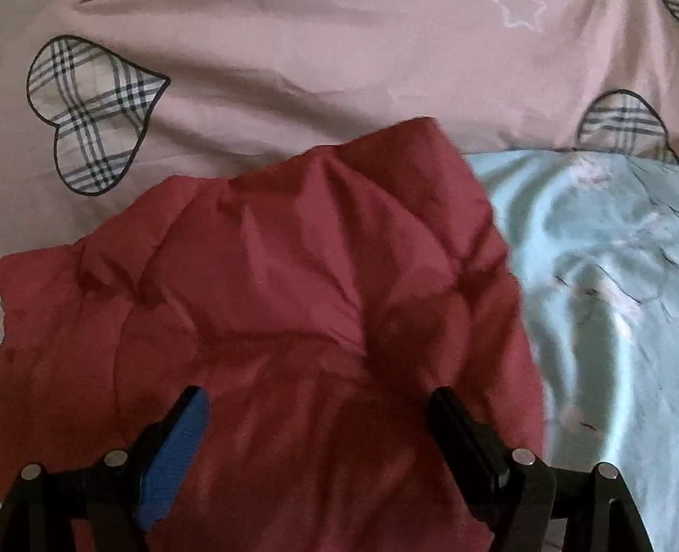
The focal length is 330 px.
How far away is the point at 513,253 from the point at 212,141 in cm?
28.1

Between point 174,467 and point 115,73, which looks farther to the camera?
point 115,73

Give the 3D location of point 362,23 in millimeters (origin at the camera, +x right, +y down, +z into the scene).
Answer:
(24, -214, 221)

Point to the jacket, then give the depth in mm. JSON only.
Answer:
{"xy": [288, 309], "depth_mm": 145}

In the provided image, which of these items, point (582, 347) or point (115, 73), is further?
point (115, 73)

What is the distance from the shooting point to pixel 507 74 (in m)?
0.236

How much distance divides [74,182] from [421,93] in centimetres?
39.4

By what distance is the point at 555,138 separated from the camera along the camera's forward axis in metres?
0.264

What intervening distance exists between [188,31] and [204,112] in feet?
0.277

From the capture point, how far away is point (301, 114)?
0.887ft

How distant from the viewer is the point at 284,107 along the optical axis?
26.4 centimetres

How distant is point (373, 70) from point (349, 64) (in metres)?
0.021

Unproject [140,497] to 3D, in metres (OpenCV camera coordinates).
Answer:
(-0.045, 0.051, 0.054)

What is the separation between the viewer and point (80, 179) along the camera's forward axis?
296mm

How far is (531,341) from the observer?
7.58 inches

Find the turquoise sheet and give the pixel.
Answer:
[633,309]

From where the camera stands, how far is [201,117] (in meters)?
0.268

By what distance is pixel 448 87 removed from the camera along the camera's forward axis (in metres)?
0.249

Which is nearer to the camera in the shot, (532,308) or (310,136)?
(532,308)
